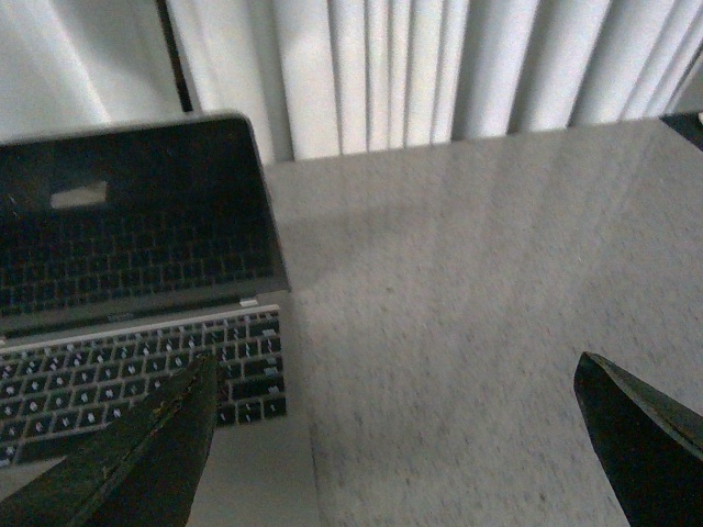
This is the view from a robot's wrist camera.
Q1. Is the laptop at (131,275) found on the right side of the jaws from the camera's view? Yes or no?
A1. No

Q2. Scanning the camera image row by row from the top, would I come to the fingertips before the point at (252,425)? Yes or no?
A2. Yes

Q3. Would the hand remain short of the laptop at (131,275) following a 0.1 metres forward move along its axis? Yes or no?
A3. Yes

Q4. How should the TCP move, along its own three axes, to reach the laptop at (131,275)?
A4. 0.184 metres to the left; 0.108 metres down; 0.220 metres forward

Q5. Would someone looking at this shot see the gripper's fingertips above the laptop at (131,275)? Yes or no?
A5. No

